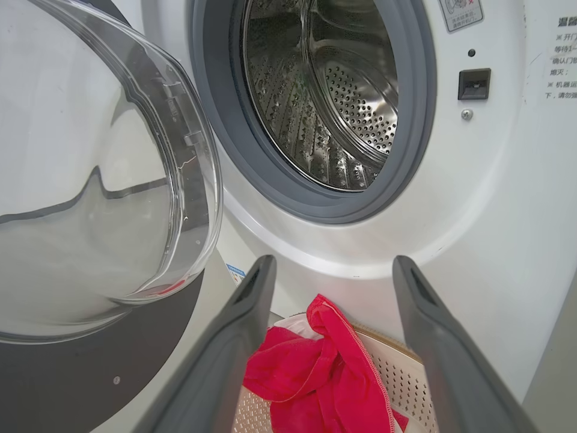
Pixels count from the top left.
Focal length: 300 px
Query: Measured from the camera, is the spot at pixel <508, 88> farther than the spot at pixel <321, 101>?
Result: no
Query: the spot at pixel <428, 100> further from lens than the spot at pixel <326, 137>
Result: no
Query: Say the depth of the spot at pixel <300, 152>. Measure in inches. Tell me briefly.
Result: Roughly 21.8 in.
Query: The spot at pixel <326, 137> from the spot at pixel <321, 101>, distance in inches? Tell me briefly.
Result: Close to 3.2 in.
